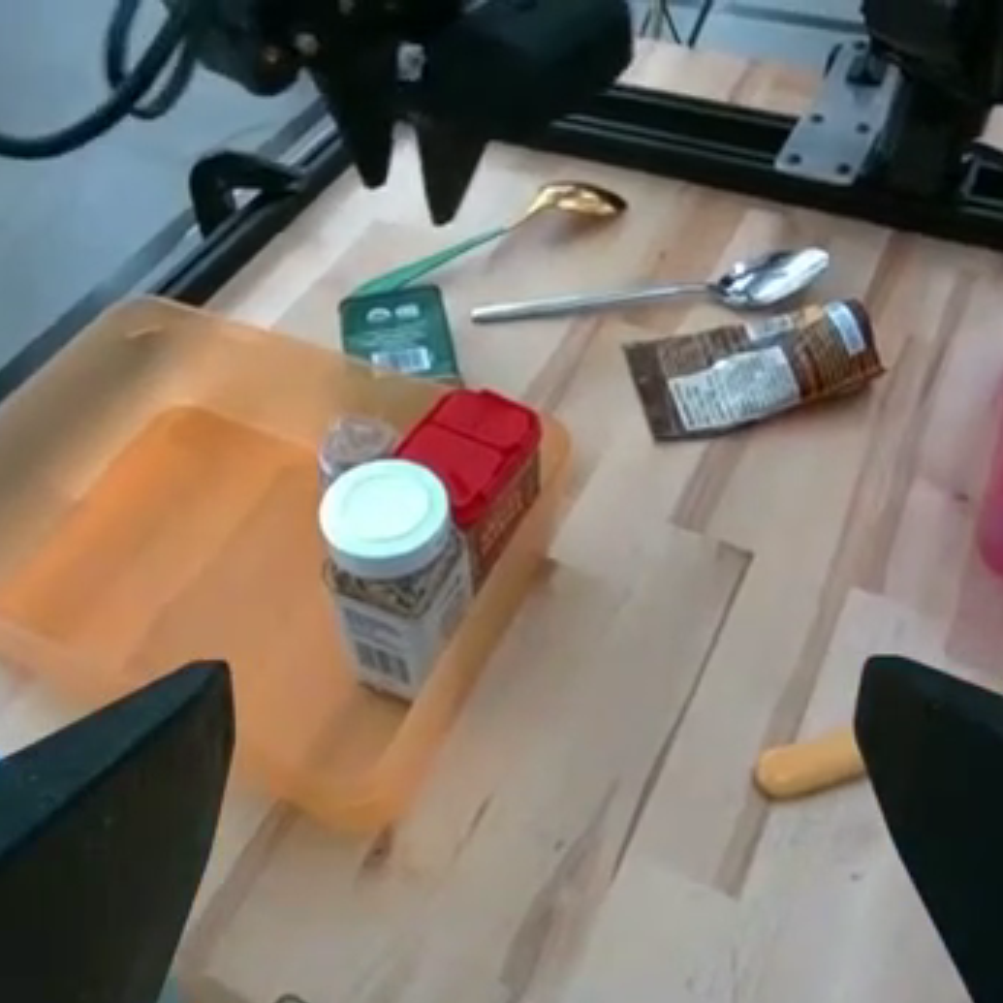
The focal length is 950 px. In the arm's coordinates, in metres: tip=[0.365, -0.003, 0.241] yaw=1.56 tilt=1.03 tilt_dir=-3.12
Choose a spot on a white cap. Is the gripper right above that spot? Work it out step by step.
White cap: at (388, 498)
Where the gripper would land: below the image
Gap right in the image ≈ -0.046 m
Gap up in the image ≈ 0.163 m
Image right, in the arm's axes = (cos(yaw), sin(yaw)) = (cos(1.56), sin(1.56)) = (0.011, 1.000)
Image up, in the arm's axes = (-sin(yaw), cos(yaw)) = (-1.000, 0.011)
Move = gap right * image right + gap up * image up = -0.046 * (0.011, 1.000) + 0.163 * (-1.000, 0.011) = (-0.164, -0.044) m
New position = tip + move = (0.365, -0.003) + (-0.164, -0.044) = (0.201, -0.047) m
Distance to move = sqrt((-0.164)^2 + (-0.044)^2) = 0.170 m
Lined up (within 0.02 m)? 0.170 >= 0.02, so no
